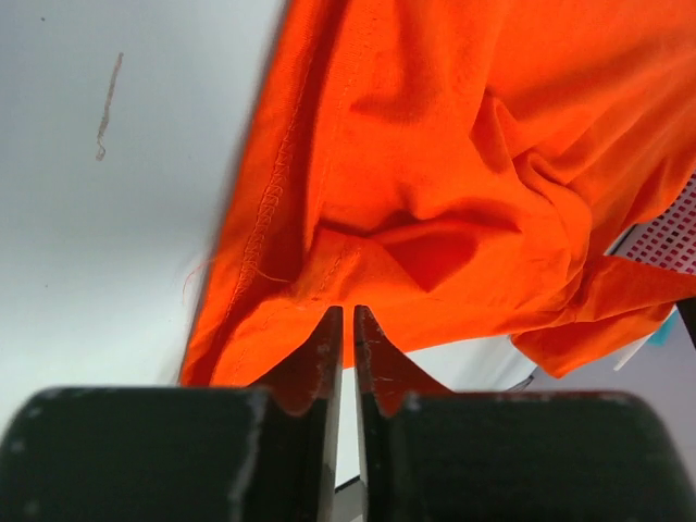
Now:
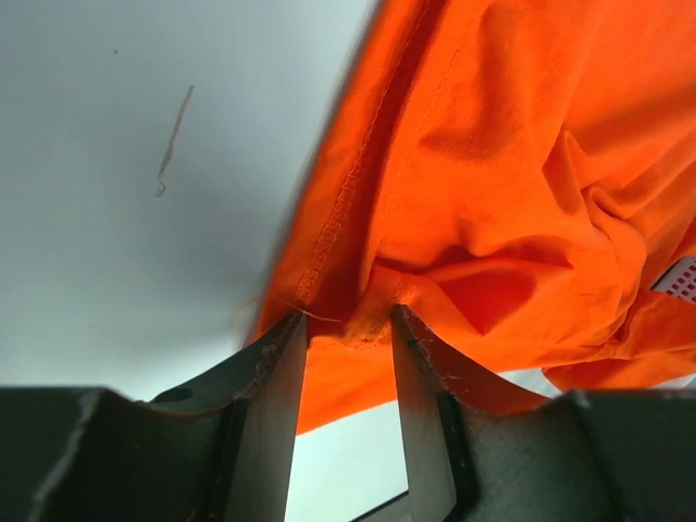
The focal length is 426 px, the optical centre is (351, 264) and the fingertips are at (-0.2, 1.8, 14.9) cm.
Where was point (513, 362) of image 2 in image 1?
[476, 329]
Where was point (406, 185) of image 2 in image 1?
[341, 149]
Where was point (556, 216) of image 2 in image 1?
[490, 181]
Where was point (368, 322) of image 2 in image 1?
[316, 281]
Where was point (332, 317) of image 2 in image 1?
[280, 277]
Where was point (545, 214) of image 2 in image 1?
[479, 178]
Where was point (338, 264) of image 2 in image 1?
[282, 226]
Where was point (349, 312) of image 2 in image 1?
[296, 272]
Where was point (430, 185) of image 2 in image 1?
[363, 149]
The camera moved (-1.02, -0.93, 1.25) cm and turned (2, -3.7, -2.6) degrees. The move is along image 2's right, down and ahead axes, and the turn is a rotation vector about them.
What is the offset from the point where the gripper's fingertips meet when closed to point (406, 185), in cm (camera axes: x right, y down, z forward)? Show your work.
In image 1: (341, 149)
Lens distortion: small
With the camera's turn undone = (341, 149) rotated by (-2, 3.7, 2.6) degrees = (373, 165)
Parallax in x = 373 - 406 = -33 px
Pixels from centre = 373 - 351 = 22 px
Depth = (focal length × move right - pixels from centre × move ahead) / parallax = (426 × (-1.02) - 22 × 1.25) / (-33) = (-434.52 - 27.5) / (-33) = -462.02 / (-33) = 14.0 cm
Right of the camera = (x - centre x) × depth / focal length = (406 - 351) × 14.0 / 426 = 1.8 cm
Down from the camera = (y - centre y) × depth / focal length = (185 - 264) × 14.0 / 426 = -2.6 cm
Offset = (right, down, depth) - fingertips = (1.8, -2.6, 14.0) - (-0.2, 1.8, 14.9) = (2.0, -4.4, -0.9) cm
Between the fingers? no
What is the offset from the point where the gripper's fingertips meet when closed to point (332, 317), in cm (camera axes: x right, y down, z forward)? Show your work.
In image 1: (280, 277)
Lens distortion: small
With the camera's turn undone = (280, 277) rotated by (-2, 3.7, 2.6) degrees = (307, 289)
Parallax in y = 289 - 317 = -28 px
Pixels from centre = 289 - 264 = 25 px
Depth = (focal length × move down - pixels from centre × move ahead) / parallax = (426 × (-0.93) - 25 × 1.25) / (-28) = (-396.18 - 31.25) / (-28) = -427.43 / (-28) = 15.3 cm
Right of the camera = (x - centre x) × depth / focal length = (332 - 351) × 15.3 / 426 = -0.7 cm
Down from the camera = (y - centre y) × depth / focal length = (317 - 264) × 15.3 / 426 = 1.9 cm
Offset = (right, down, depth) - fingertips = (-0.7, 1.9, 15.3) - (-0.2, 1.8, 14.9) = (-0.5, 0.1, 0.4) cm
Between the fingers? yes
